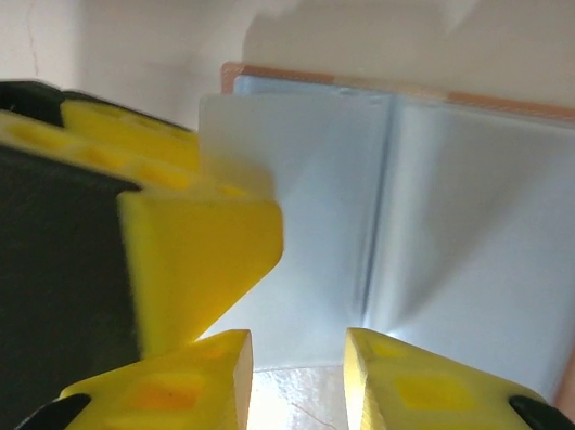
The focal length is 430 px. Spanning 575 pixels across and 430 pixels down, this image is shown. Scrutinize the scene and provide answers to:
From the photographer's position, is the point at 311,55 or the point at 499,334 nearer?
the point at 499,334

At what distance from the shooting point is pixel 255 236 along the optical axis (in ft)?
0.299

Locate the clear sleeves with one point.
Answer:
(470, 230)

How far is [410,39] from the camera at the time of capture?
128mm

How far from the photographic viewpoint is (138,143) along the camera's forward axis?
119 millimetres

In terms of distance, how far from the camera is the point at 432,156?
12.6cm

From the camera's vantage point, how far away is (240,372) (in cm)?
7.9

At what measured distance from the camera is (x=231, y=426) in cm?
7.1

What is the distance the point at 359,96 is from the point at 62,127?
0.287 feet

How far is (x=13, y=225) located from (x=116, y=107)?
0.077 meters

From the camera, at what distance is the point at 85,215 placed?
68 millimetres

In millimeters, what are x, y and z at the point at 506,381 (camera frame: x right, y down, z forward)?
(35, 27, 68)

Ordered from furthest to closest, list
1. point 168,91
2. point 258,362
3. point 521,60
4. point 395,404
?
point 168,91, point 258,362, point 521,60, point 395,404

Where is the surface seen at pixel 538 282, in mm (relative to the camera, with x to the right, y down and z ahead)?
(67, 18, 112)

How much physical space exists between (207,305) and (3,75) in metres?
0.464

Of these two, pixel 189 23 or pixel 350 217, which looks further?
pixel 189 23

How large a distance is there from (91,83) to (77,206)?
258 millimetres

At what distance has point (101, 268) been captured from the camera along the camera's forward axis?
0.071 metres
